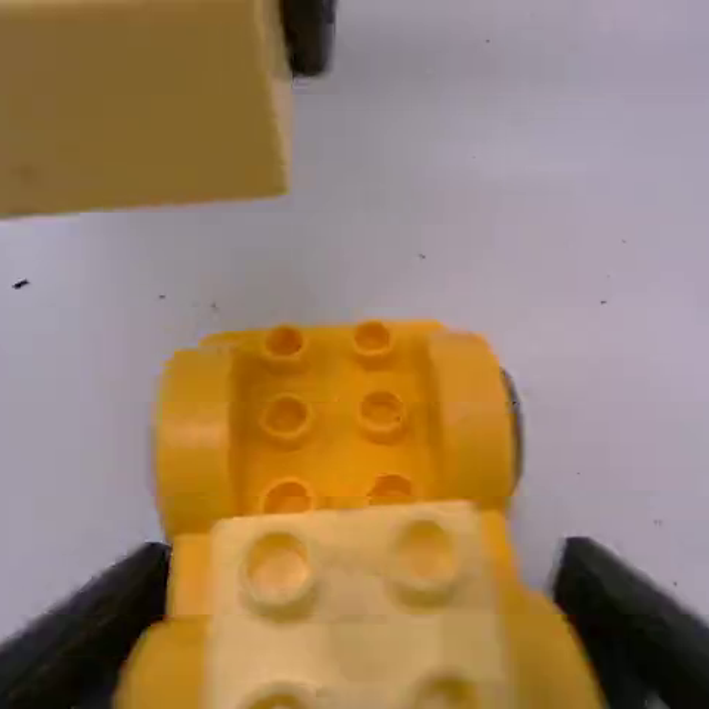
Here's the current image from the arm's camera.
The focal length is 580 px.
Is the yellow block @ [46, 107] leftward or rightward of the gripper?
left
